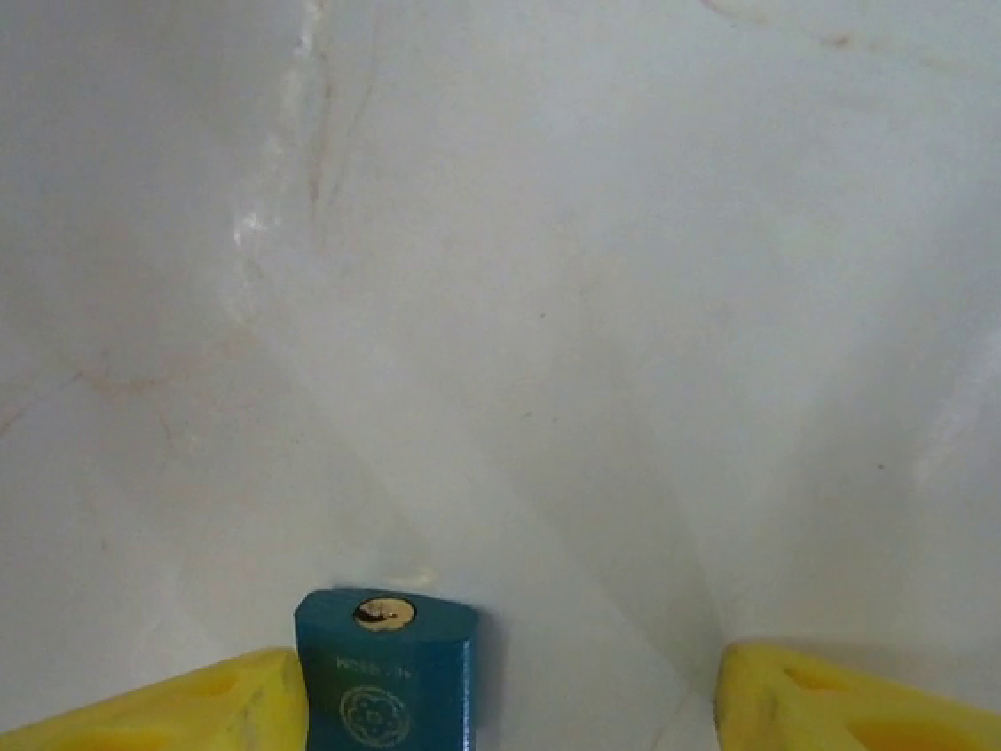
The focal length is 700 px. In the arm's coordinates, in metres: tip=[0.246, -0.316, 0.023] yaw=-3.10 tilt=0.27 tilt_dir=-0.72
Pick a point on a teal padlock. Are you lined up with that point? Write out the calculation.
Teal padlock: pixel (391, 693)
Spot straight below the gripper: (517, 661)
Error right in the image: about -0.015 m
Error up in the image: about 0.001 m
Image right, in the arm's axes = (cos(yaw), sin(yaw)) = (cos(-3.10), sin(-3.10)) = (-0.999, -0.042)
Image up, in the arm's axes = (-sin(yaw), cos(yaw)) = (0.042, -0.999)
Move = error right * image right + error up * image up = -0.015 * (-0.999, -0.042) + 0.001 * (0.042, -0.999) = (0.015, 0.000) m
New position = tip + move = (0.246, -0.316) + (0.015, 0.000) = (0.261, -0.316) m
Length of the move = sqrt(0.015^2 + 0.000^2) = 0.015 m
Lined up (within 0.02 m)? 0.015 < 0.02, so yes
